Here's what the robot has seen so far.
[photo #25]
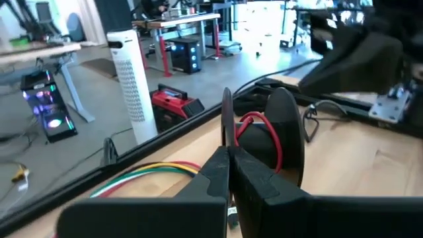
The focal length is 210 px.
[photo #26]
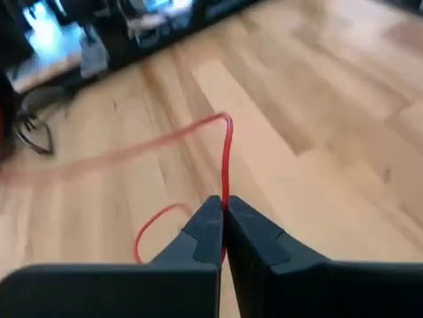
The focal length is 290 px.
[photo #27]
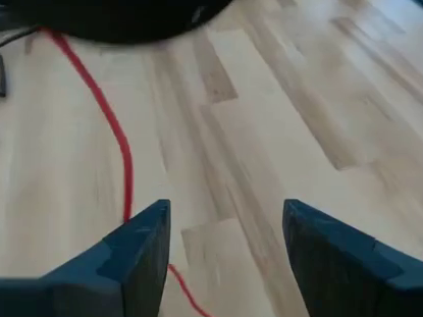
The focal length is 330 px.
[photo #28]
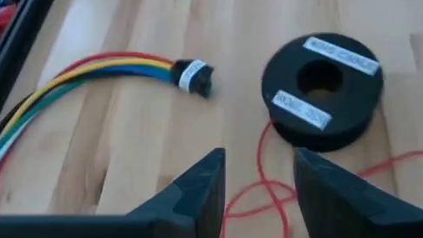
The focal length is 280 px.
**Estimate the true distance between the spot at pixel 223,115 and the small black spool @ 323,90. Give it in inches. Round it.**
3 inches

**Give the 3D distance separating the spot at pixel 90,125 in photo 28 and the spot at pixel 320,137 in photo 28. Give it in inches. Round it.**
7 inches

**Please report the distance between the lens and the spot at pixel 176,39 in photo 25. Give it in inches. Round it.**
147 inches

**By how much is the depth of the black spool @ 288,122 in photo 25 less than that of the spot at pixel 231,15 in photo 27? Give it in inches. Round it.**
12 inches

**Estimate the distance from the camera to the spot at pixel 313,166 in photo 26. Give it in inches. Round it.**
11 inches

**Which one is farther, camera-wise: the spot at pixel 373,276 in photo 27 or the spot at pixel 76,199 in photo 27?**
the spot at pixel 76,199 in photo 27

